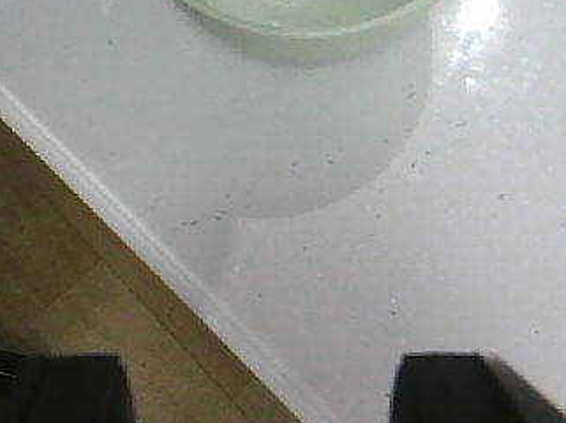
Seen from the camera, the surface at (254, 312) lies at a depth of 32 cm.
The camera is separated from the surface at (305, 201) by 33 cm.
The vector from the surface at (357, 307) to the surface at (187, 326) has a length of 81 cm.
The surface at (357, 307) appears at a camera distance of 32 cm.
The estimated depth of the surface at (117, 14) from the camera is 36 cm.
